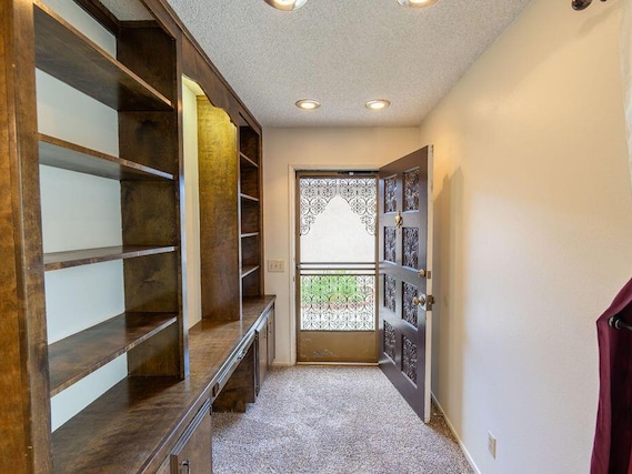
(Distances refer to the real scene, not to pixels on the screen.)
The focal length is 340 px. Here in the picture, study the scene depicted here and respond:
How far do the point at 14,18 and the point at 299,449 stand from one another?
2.46m

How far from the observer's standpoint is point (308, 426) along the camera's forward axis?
2.50 m

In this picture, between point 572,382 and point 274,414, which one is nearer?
point 572,382

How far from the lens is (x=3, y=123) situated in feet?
2.50

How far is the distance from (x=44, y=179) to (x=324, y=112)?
2.16 m

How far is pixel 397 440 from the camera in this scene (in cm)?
231

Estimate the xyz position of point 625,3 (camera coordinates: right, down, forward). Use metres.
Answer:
(0.88, -0.66, 0.93)

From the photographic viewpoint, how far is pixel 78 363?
1.03 m

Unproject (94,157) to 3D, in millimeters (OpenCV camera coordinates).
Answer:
(-656, -238, 1051)

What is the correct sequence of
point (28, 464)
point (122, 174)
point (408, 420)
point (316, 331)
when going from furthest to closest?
point (316, 331), point (408, 420), point (122, 174), point (28, 464)

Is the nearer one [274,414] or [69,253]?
[69,253]

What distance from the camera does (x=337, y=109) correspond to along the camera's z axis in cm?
279

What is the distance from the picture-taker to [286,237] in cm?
341

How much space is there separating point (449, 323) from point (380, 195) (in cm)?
144

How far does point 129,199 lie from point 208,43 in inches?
35.8

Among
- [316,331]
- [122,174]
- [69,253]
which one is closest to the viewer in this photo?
[69,253]

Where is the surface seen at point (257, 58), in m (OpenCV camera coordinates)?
(-0.33, -1.01, 1.95)

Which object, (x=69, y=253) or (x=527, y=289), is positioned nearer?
(x=69, y=253)

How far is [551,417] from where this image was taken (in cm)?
129

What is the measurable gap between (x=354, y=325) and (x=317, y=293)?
0.53 meters

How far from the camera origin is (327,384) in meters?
3.13

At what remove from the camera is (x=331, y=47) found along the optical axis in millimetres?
1803

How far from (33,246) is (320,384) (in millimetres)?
2769
